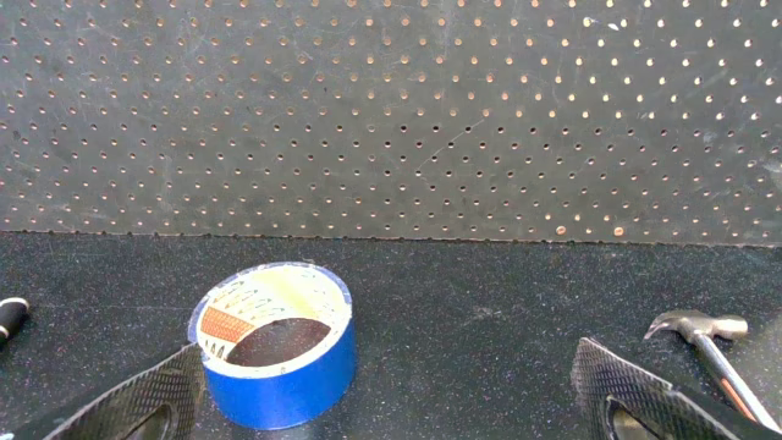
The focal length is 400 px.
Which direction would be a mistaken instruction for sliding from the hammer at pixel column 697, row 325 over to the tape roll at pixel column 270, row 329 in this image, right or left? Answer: right
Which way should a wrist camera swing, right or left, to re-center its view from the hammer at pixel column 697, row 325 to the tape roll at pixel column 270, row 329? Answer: left
